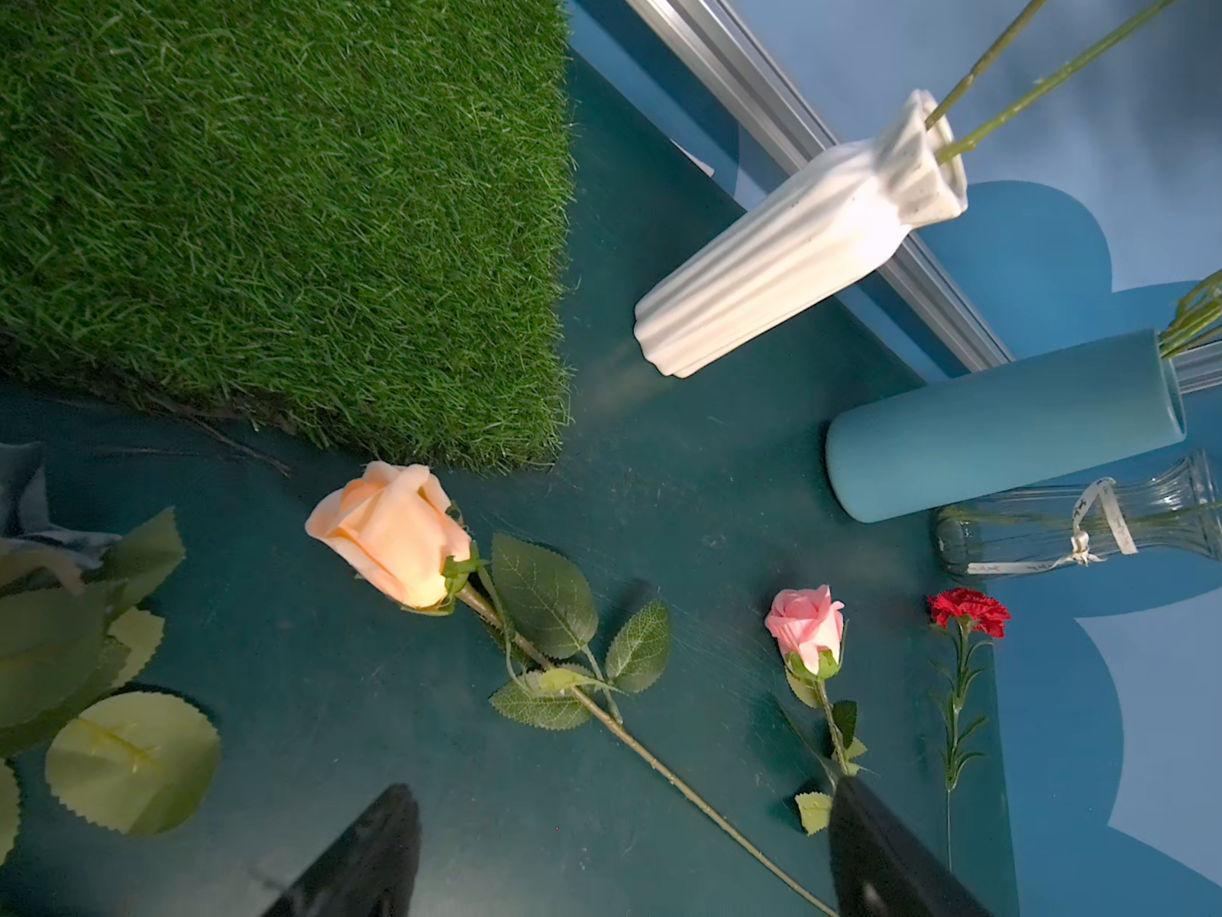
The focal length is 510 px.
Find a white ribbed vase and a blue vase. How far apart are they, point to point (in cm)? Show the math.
White ribbed vase: pixel (874, 189), depth ~ 21.8 cm
Blue vase: pixel (1027, 422), depth ~ 33.9 cm
Offset in the image plane ~ 17.8 cm
Depth offset = 33.9 - 21.8 = 12.1 cm
Total distance = sqrt(offset in the image plane**2 + depth offset**2) = sqrt(17.8**2 + 12.1**2) = 21.5 cm
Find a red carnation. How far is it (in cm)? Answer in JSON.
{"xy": [961, 603], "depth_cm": 50.1}
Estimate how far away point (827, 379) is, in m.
0.469
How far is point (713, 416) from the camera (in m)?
0.362
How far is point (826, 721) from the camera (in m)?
0.389
